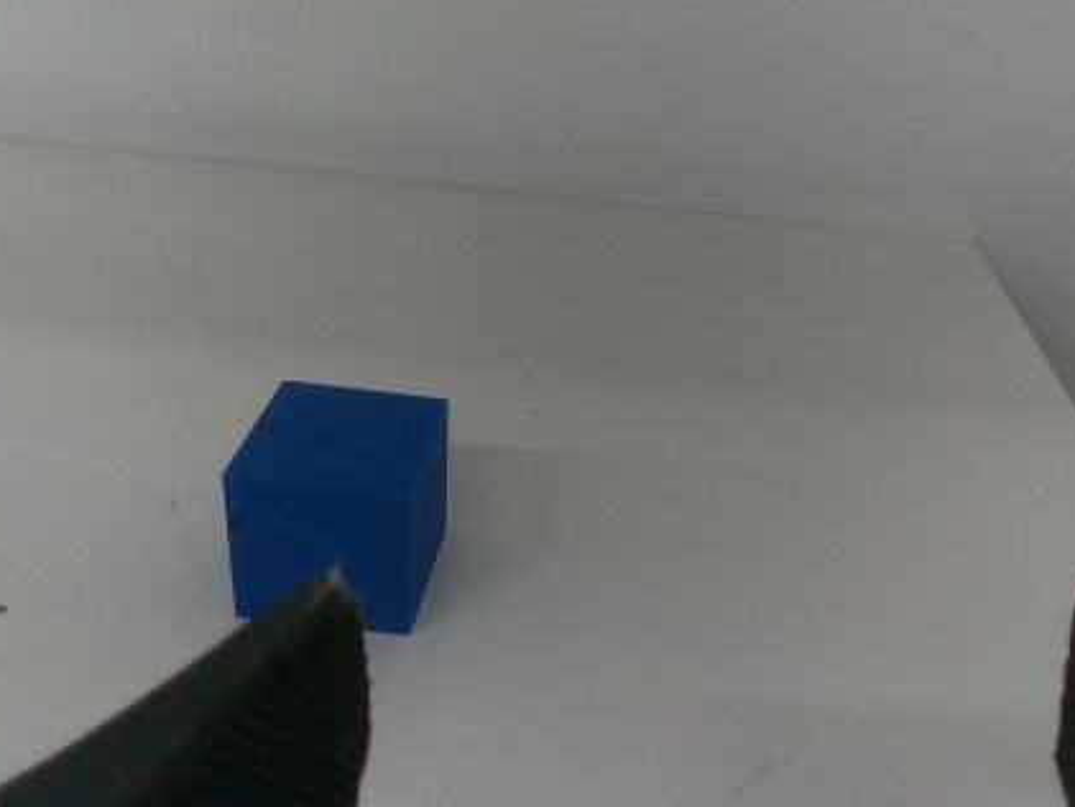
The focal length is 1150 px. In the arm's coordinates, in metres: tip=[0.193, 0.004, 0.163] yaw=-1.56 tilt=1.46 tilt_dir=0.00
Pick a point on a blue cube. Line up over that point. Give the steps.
Blue cube: at (335, 501)
Where the gripper would land: below the picture
Error right in the picture ≈ -0.084 m
Error up in the picture ≈ 0.169 m
Picture right, in the arm's axes = (cos(yaw), sin(yaw)) = (cos(-1.56), sin(-1.56)) = (0.011, -1.000)
Picture up, in the arm's axes = (-sin(yaw), cos(yaw)) = (1.000, 0.011)
Move = error right × picture right + error up × picture up = -0.084 × (0.011, -1.000) + 0.169 × (1.000, 0.011) = (0.168, 0.086) m
New position = tip + move = (0.193, 0.004) + (0.168, 0.086) = (0.361, 0.090) m
Distance to move = √(0.168² + 0.086²) = 0.189 m
Lined up to begin with (within 0.02 m)? 0.189 ≥ 0.02, so no
